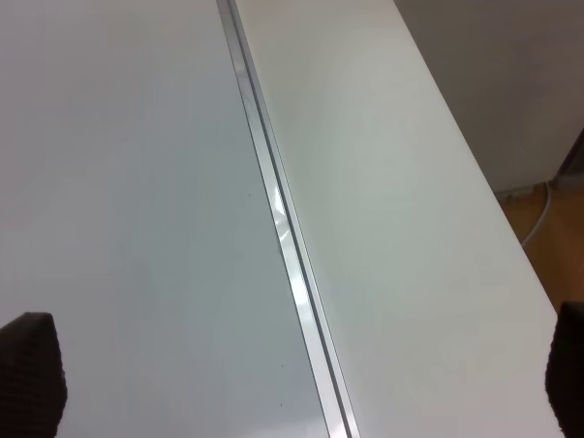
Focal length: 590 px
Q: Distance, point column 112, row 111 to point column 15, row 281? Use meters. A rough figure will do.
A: 0.16 meters.
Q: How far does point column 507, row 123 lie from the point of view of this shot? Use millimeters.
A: 1058 millimeters.
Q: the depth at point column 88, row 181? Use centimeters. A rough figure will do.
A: 44 centimeters.
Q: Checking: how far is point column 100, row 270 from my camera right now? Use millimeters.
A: 397 millimeters.
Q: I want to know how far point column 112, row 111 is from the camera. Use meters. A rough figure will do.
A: 0.48 meters.
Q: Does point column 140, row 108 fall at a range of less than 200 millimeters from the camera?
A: No.
